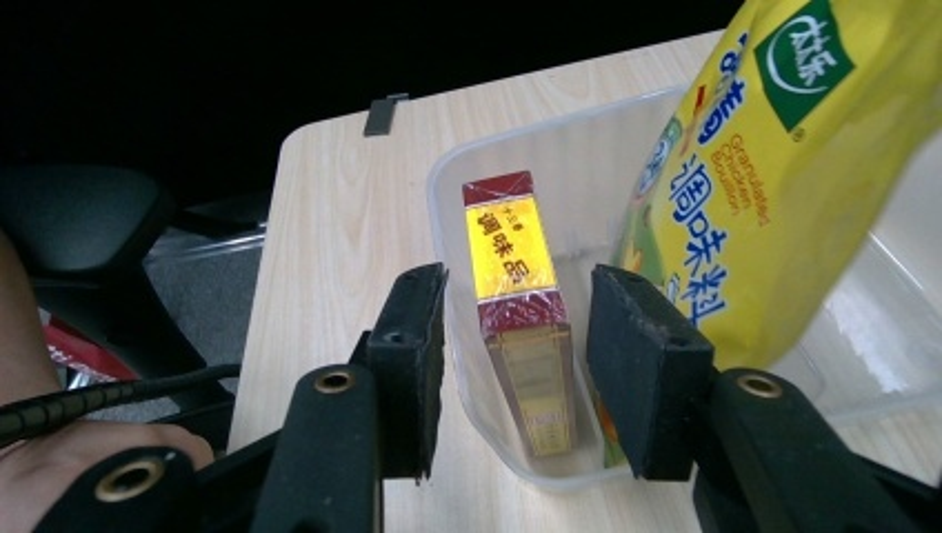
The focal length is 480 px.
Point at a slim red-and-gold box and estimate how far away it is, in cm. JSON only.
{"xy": [512, 294], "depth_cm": 13.2}
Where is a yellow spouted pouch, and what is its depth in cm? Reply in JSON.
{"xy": [767, 167], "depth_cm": 12.2}
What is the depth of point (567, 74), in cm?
39.2
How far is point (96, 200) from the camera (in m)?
0.311
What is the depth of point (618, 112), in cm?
22.4
